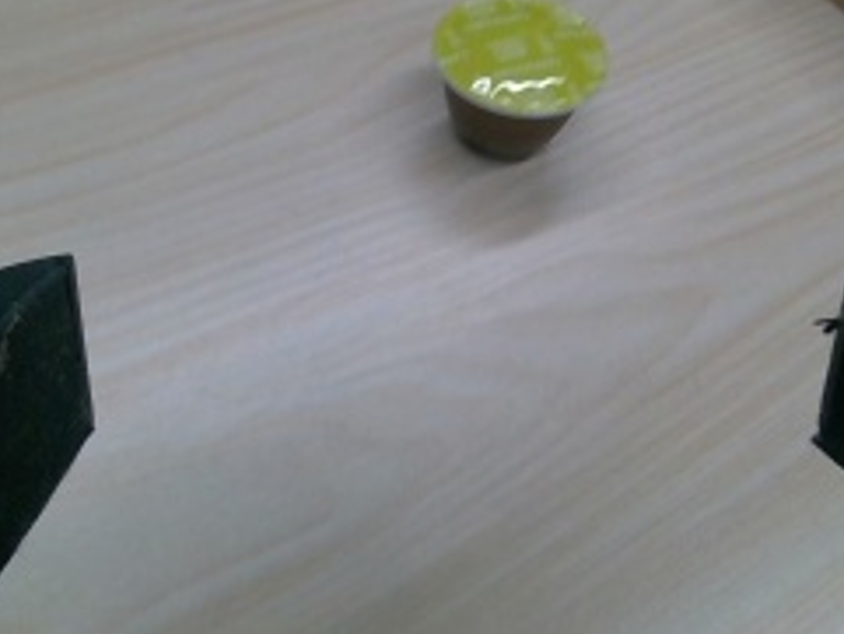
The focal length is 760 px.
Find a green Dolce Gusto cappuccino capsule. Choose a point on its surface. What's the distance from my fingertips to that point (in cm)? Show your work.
Where the fingertips would meet: at (454, 288), depth ~ 11.2 cm
Green Dolce Gusto cappuccino capsule: at (523, 50), depth ~ 23.0 cm
Forward = object depth - fingertip depth = 23.0 - 11.2 = 11.8 cm
Right of the fingertips ~ 3.2 cm
Down from the fingertips ~ -6.5 cm
Straight-line distance = sqrt(forward**2 + right**2 + down**2) = sqrt(11.8**2 + 3.2**2 + (-6.5)**2) = 13.8 cm
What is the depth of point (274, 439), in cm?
19.5
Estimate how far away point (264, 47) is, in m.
0.277
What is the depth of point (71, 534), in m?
0.179
